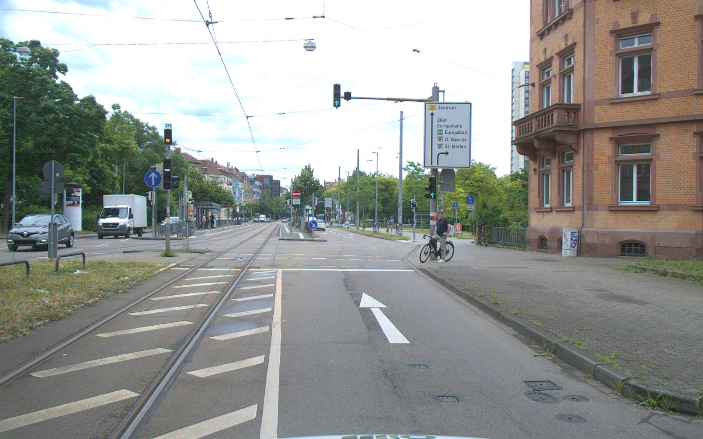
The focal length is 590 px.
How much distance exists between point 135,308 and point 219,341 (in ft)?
10.2

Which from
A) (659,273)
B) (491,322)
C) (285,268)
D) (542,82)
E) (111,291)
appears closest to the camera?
(491,322)

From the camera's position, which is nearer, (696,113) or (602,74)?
(696,113)

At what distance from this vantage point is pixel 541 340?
24.6ft

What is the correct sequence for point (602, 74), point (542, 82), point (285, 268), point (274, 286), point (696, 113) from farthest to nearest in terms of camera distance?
point (542, 82) → point (602, 74) → point (696, 113) → point (285, 268) → point (274, 286)

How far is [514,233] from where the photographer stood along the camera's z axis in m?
29.0

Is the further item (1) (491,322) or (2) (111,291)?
(2) (111,291)

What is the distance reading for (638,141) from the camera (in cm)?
2117

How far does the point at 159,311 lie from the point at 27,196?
44972mm

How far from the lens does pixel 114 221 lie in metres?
40.2

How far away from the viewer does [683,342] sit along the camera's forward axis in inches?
268

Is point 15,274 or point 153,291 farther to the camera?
point 15,274

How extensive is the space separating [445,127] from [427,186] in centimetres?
5114

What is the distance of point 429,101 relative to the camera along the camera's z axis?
73.7 ft

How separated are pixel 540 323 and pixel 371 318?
7.97 ft

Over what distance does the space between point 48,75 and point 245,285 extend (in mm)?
36580

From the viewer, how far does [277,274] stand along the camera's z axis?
15.2 meters

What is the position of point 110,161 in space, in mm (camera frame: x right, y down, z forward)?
(-24877, -5215, 59573)

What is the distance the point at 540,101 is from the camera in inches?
1036

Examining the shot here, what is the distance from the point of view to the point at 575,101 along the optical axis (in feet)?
72.6

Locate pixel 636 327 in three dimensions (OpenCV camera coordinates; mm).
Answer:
(3539, 1354, 7491)

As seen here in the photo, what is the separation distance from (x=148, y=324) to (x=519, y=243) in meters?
23.4

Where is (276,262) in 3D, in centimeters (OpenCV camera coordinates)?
(-259, 143, 1900)
